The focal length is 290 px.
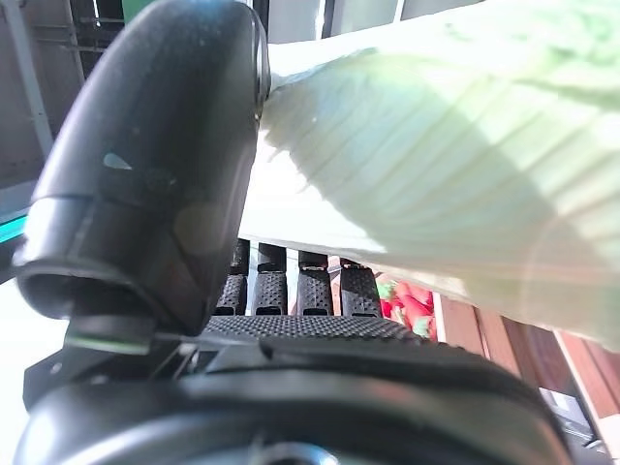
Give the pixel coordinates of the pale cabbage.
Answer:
(435, 146)

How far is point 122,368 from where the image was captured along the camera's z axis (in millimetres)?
49

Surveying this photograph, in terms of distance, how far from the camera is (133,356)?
0.161 feet
